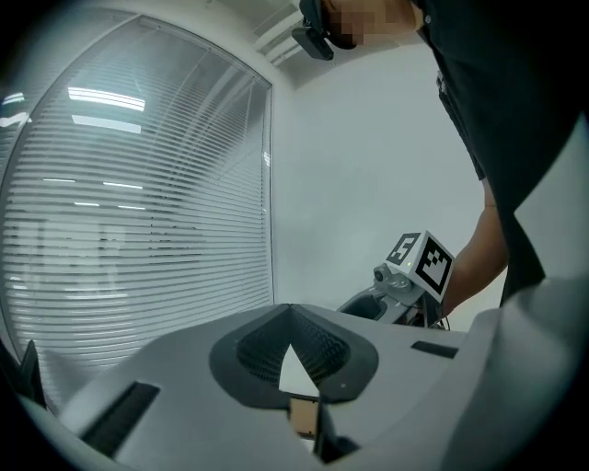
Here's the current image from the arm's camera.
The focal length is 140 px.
Q: Please report the distance between the lens and the point at (224, 200). Answer in m.
A: 0.527 metres
Q: I need to know: is the point at (408, 183) nearer the camera than the point at (182, 206) is? Reply YES or NO.
A: NO
Q: Roughly how far is the point at (223, 190) from the point at (224, 200) in the actual scene? Answer in m.
A: 0.040 metres
Q: Roughly how far is the point at (216, 122) from the point at (182, 206) in the actual scene? Answer in m.
A: 0.429 metres
Q: distance from camera to the point at (375, 192)? Answer in m.
A: 0.557 metres
Q: What's the distance from my viewpoint to the point at (223, 190)? Answer in m.
A: 0.525 metres
Q: Please tell me the depth of the point at (216, 122) as seen from the camera. Answer in m.
A: 0.483 metres
Q: Estimate the distance that separates the point at (408, 183) and the point at (387, 203). Answer in m.
A: 0.140 metres
